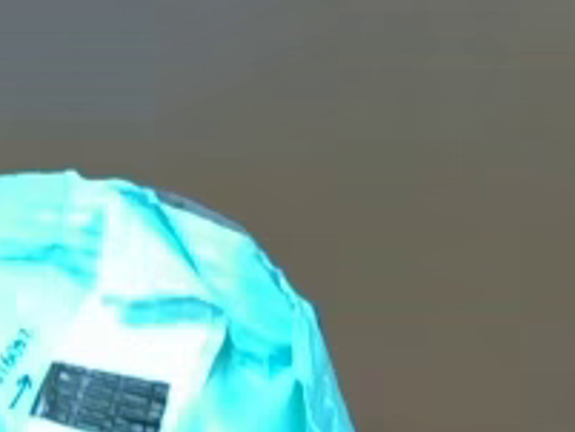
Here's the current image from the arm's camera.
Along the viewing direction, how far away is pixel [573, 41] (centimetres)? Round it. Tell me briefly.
Pixel [573, 41] has a depth from the camera of 28 centimetres.
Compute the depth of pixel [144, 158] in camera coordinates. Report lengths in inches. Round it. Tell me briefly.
The depth of pixel [144, 158] is 11 inches.
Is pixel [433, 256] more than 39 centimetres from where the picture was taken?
No.
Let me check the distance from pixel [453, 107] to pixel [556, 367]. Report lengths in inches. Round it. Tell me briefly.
The real-world distance between pixel [453, 107] and pixel [556, 367] is approximately 5 inches.
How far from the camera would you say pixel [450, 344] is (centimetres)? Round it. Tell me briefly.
The depth of pixel [450, 344] is 34 centimetres.
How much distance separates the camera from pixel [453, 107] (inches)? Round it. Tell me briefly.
Pixel [453, 107] appears at a camera distance of 11 inches.
